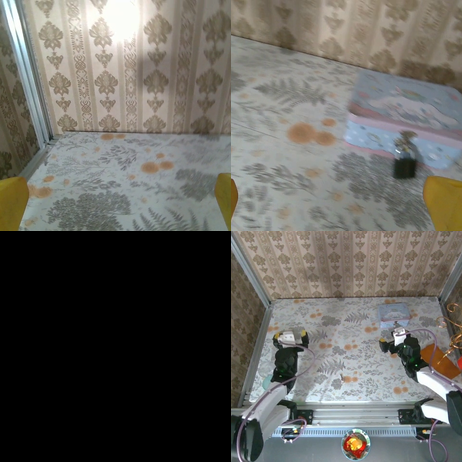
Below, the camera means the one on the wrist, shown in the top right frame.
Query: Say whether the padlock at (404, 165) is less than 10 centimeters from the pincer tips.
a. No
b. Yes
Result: a.
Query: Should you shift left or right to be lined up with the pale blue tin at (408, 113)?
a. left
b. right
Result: b.
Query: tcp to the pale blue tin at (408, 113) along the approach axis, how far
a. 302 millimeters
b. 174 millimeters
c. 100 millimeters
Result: b.
